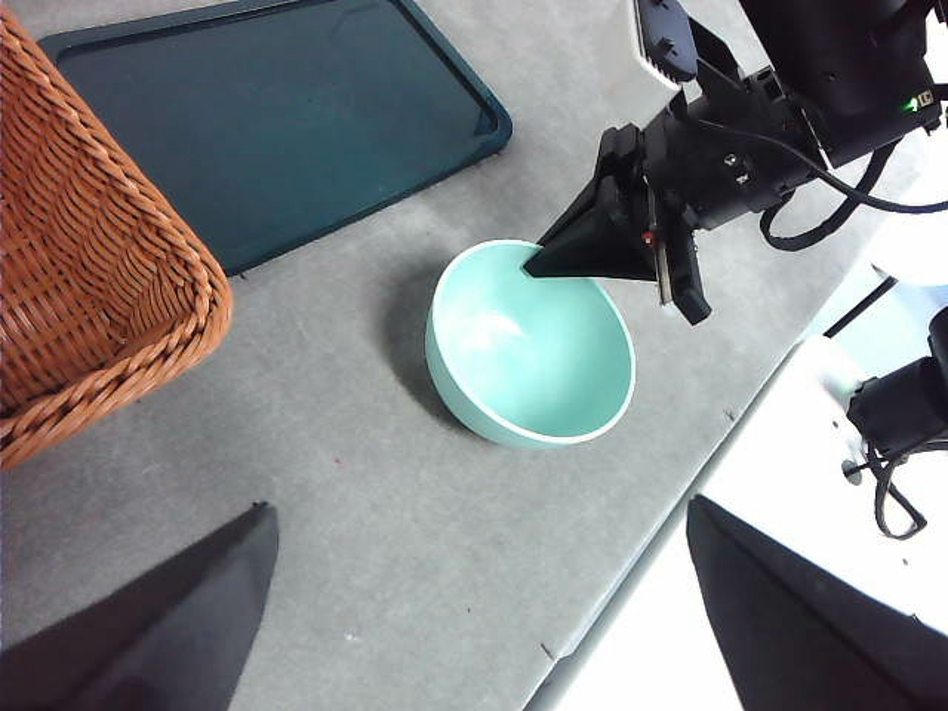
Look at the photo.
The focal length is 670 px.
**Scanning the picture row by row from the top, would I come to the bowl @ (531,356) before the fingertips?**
yes

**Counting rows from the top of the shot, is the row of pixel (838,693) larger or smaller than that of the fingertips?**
larger

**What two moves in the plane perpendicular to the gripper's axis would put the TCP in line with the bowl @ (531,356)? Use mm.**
right: 28 millimeters / down: 75 millimeters

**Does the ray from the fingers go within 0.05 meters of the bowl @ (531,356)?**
no

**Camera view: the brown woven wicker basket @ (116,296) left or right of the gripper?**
left

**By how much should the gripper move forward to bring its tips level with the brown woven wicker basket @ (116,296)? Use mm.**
about 187 millimeters

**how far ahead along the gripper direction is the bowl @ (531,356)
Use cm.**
about 28.7 centimeters

